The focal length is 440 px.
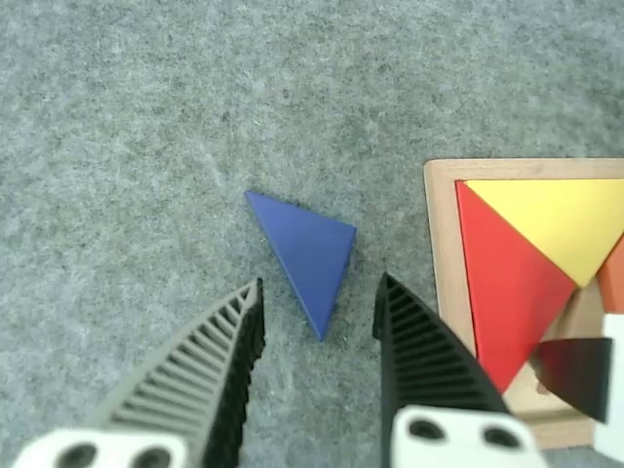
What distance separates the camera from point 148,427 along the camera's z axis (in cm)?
7.8

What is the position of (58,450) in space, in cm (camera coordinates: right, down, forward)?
(-3.9, 3.4, 6.9)

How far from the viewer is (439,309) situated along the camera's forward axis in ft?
0.600

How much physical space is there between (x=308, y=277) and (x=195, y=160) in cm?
7.0

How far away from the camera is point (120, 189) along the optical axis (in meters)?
0.180

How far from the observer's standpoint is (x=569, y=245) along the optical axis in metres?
0.193

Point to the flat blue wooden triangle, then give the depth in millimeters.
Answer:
(307, 253), 175 millimeters

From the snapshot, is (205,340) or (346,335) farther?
(346,335)

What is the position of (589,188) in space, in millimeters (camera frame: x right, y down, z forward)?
(127, -21, 201)

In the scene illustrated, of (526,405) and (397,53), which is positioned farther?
(397,53)

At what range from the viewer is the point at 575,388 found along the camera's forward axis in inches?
5.35

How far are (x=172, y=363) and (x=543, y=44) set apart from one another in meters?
0.236

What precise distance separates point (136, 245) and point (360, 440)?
116 mm

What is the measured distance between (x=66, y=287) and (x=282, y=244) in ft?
0.273

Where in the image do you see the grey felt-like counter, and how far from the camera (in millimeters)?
(118, 116), 187 millimeters

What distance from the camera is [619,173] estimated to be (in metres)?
0.206

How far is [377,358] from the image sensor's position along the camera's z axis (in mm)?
179

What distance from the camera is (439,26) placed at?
221 millimetres

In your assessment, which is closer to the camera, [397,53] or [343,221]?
[343,221]
